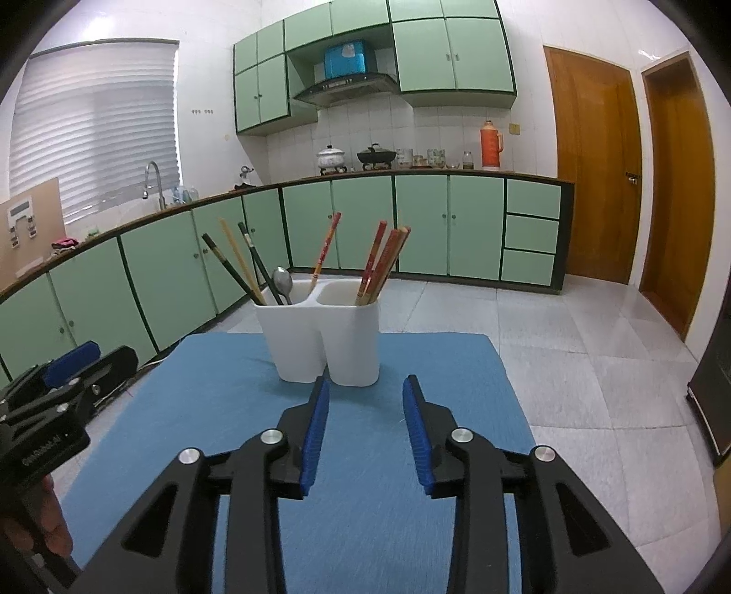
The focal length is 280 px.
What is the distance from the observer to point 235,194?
65.28 inches

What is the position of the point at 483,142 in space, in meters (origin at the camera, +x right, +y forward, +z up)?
(0.755, 1.454, 1.083)

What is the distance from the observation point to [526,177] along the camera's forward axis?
138.8cm

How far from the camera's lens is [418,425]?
87mm

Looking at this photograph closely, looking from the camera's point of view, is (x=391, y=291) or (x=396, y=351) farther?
(x=391, y=291)

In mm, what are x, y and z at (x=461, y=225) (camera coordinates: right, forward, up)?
(627, 1708, 560)

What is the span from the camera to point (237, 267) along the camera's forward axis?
69.95 inches

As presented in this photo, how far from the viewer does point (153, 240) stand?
3.768 ft

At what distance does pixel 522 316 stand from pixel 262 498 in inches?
65.99

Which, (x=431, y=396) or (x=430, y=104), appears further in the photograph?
(x=430, y=104)

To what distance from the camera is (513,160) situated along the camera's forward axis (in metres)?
1.790

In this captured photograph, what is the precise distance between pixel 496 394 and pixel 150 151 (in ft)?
7.807

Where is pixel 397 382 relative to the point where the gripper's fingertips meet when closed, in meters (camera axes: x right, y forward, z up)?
(0.041, 0.235, -0.058)

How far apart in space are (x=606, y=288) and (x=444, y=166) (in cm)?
168.7

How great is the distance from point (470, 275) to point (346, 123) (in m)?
1.729

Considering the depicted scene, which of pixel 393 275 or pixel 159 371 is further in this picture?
pixel 393 275

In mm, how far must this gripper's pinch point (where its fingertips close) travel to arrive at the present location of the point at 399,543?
165

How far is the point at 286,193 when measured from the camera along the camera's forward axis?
207.9cm

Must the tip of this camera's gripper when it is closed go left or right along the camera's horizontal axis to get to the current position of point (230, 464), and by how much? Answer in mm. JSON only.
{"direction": "left", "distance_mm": 41}

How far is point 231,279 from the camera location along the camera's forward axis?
173.5 cm

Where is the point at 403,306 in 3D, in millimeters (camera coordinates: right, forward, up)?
(227, 1668, 26)

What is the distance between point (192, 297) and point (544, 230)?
223.2cm

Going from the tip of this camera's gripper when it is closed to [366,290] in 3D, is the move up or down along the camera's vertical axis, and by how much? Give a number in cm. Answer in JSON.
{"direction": "up", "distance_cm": 5.7}

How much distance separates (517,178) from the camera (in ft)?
4.640

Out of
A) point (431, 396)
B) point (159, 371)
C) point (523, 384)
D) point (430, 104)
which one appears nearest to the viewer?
point (431, 396)

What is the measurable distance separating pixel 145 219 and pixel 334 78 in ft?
5.289

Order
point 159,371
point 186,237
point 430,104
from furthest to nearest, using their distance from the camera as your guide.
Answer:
point 430,104 > point 186,237 > point 159,371
